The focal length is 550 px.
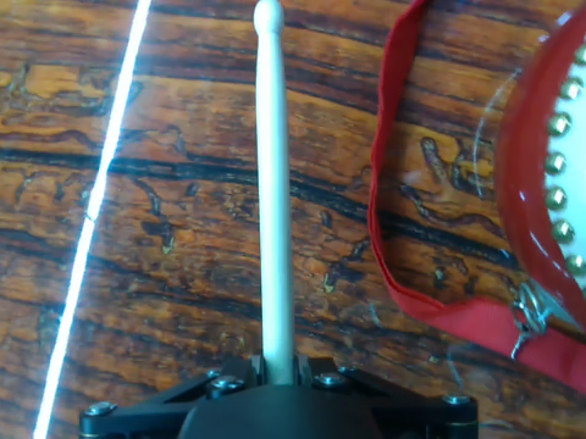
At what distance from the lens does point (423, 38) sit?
0.306 m

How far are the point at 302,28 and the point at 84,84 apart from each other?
0.463ft

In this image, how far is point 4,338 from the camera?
14.77 inches

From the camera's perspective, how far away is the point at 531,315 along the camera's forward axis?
0.261 m

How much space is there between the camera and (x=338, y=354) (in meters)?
0.333

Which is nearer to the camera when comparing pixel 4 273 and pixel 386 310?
pixel 386 310

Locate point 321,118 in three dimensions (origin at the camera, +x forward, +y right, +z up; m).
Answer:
(0.321, 0.017, 0.059)

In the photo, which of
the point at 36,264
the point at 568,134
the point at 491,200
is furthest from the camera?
the point at 36,264

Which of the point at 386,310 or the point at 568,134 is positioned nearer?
the point at 568,134

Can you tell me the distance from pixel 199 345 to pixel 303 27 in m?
0.204

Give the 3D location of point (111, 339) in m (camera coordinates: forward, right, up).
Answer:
(0.360, -0.118, -0.078)

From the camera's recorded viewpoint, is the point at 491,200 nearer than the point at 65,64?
Yes

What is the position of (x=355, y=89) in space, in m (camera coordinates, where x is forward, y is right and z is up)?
(0.316, 0.036, 0.075)

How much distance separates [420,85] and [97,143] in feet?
0.659

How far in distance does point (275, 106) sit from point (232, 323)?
0.664 feet

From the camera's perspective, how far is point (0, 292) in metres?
0.372

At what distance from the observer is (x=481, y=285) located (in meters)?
0.314

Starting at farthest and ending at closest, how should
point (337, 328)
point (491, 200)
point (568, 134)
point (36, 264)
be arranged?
point (36, 264)
point (337, 328)
point (491, 200)
point (568, 134)

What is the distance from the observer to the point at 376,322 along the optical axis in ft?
1.074

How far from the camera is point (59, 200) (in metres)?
0.357

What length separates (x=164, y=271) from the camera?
1.144ft

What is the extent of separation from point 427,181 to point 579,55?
0.124 metres

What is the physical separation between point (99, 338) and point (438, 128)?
0.821 ft
